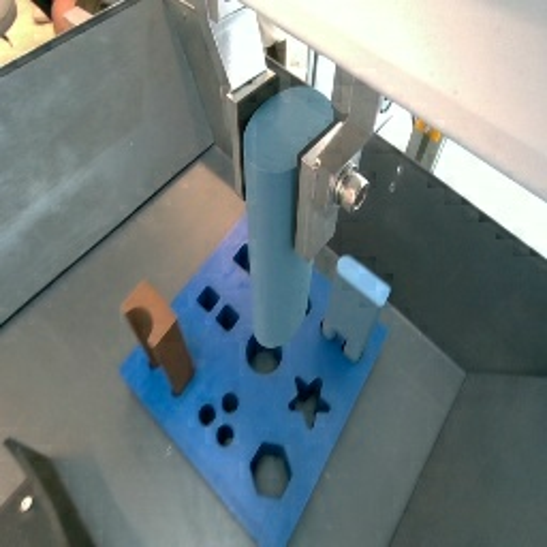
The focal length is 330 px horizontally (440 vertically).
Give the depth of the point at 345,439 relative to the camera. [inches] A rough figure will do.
16
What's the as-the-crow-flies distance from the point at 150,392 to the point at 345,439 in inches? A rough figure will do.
9
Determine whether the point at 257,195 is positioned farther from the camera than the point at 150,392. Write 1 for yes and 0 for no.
0
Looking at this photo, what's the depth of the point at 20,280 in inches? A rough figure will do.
18
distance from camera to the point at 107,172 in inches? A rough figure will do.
20
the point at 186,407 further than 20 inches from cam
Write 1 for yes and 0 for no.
0
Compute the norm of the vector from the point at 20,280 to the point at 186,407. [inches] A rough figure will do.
12
